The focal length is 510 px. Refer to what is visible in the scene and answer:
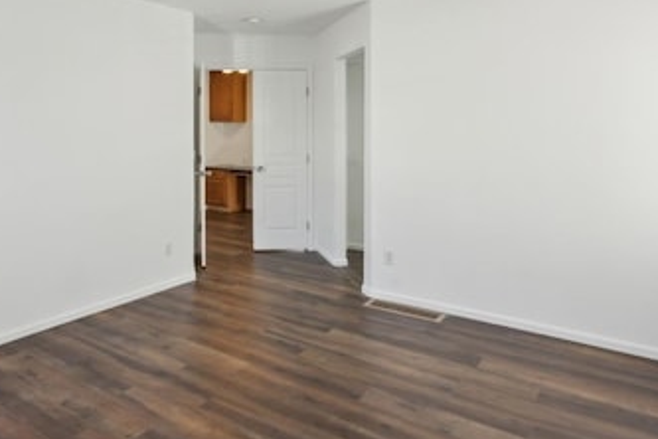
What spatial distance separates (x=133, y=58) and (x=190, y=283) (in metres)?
2.12

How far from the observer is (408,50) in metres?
4.18

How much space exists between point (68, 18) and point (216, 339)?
2519 mm

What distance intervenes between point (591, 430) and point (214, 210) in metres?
6.62

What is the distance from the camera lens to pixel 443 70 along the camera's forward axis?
161 inches

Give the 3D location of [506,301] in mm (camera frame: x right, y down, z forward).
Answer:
(1212, 544, 4179)

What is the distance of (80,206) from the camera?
11.9 feet

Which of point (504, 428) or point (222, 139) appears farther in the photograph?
point (222, 139)

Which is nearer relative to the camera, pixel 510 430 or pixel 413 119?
pixel 510 430

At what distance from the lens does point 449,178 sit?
4.23 metres

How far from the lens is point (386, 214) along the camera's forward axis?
14.8 ft

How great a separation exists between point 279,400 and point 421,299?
75.9 inches

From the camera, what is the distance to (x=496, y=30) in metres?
3.86

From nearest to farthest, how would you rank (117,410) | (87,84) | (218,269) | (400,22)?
1. (117,410)
2. (87,84)
3. (400,22)
4. (218,269)

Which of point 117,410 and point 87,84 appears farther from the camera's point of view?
point 87,84

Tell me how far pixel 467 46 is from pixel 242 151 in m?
5.22

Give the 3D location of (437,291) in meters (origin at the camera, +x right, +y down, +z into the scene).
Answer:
(0.79, 0.52, 4.42)

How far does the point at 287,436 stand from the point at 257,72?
4219mm

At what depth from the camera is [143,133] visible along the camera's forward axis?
4.11m

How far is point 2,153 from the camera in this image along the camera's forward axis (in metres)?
3.01

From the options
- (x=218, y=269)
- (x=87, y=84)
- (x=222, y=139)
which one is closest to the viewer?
(x=87, y=84)

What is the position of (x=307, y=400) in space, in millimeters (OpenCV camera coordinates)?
(-151, 917, 2869)

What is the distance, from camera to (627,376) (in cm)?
350
